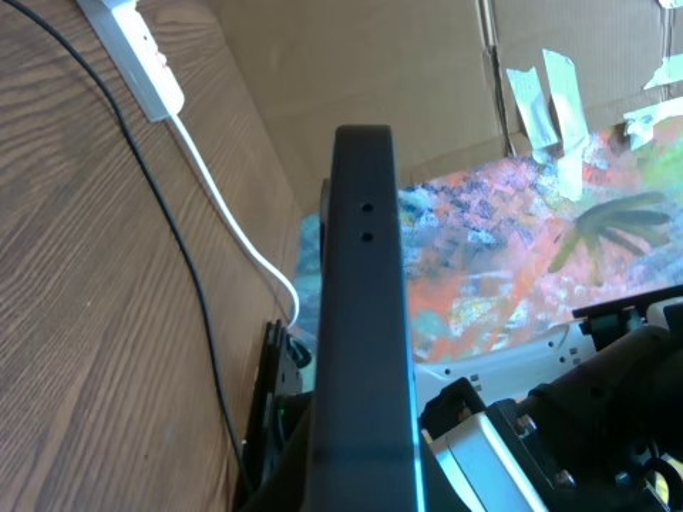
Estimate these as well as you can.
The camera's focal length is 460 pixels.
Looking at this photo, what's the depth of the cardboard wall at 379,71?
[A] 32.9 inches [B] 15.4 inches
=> [A]
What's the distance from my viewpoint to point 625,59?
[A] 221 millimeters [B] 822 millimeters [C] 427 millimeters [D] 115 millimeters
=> [B]
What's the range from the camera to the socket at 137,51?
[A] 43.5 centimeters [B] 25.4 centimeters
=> [A]
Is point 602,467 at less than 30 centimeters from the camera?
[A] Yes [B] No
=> [A]
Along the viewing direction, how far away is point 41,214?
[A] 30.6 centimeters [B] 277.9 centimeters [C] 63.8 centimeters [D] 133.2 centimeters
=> [A]
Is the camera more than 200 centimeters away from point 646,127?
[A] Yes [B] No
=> [B]
